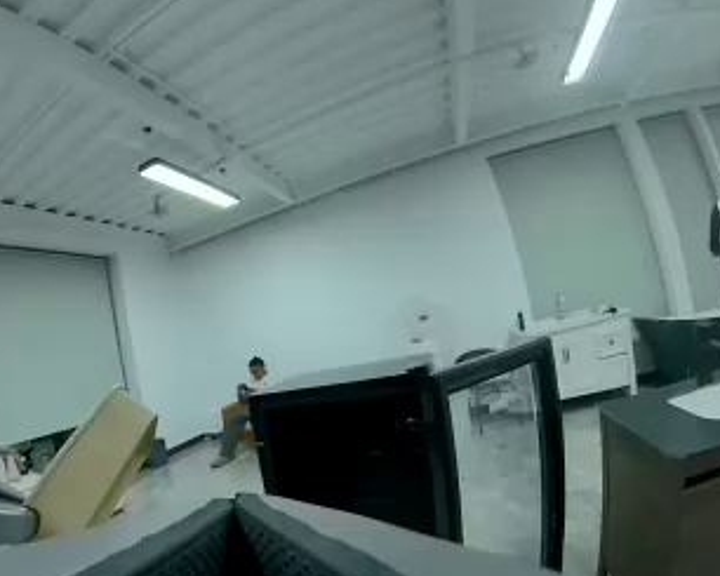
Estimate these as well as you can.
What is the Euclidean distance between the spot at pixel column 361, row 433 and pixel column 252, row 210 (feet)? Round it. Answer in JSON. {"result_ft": 13}
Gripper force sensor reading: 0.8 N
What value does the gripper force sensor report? The gripper force sensor reports 0.8 N.
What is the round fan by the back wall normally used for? Circulating air
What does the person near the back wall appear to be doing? Sitting and looking at something held in the hands
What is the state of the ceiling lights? Switched on
